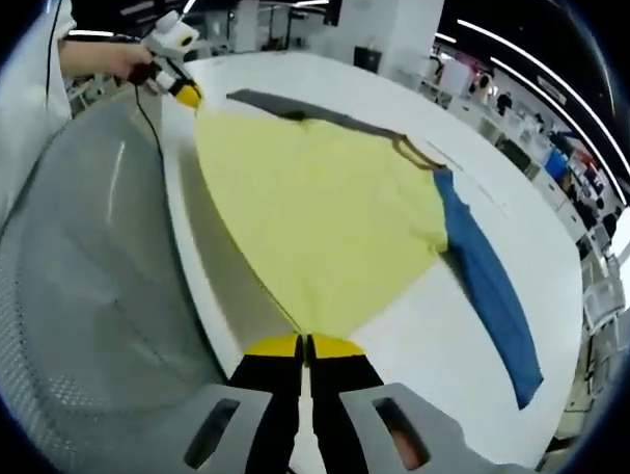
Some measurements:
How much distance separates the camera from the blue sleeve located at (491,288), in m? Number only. 0.225
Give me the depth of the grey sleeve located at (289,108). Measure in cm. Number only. 45.1
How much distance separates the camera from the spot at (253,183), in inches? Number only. 10.1
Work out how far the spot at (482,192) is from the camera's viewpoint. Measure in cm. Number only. 38.3
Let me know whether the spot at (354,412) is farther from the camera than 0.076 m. no
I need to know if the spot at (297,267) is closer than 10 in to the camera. yes
